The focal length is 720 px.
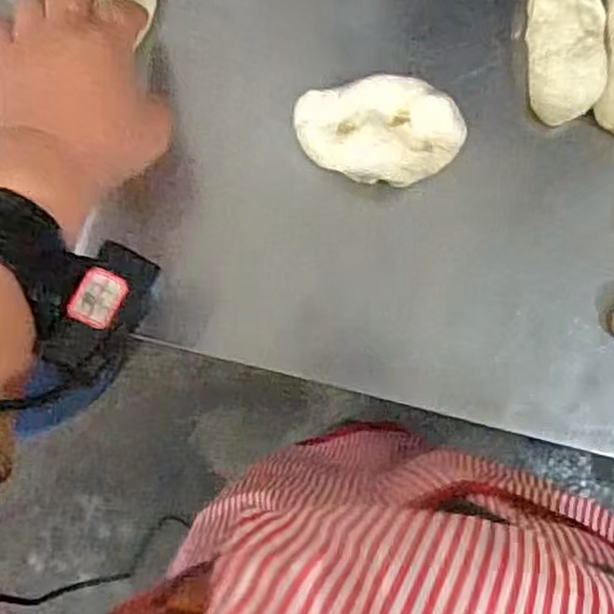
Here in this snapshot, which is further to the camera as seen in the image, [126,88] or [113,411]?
[113,411]

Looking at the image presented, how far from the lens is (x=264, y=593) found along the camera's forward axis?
0.196 m

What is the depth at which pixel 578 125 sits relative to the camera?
0.492m

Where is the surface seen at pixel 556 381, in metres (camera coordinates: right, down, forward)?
(0.176, 0.053, 0.488)

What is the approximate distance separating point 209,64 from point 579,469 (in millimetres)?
1014

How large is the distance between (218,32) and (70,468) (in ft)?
3.140

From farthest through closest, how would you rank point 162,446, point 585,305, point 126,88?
point 162,446
point 585,305
point 126,88

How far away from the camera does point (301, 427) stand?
1226 mm

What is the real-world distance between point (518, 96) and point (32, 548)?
1141 millimetres

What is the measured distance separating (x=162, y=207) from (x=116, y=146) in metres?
0.102

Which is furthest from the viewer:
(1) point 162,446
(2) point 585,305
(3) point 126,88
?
(1) point 162,446

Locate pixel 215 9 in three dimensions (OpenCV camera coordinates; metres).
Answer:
(-0.057, -0.193, 0.524)

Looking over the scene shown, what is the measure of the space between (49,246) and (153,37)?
0.675 feet

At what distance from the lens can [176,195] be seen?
20.32 inches

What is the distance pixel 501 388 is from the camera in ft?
1.618

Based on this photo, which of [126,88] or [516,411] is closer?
[126,88]

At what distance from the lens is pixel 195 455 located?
4.178 ft

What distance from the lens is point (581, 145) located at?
49.1 centimetres

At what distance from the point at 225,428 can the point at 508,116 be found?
34.54 inches

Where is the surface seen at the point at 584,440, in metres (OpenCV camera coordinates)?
(0.196, 0.095, 0.483)

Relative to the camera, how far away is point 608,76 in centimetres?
47.7

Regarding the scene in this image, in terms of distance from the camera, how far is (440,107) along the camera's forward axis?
46.7 centimetres
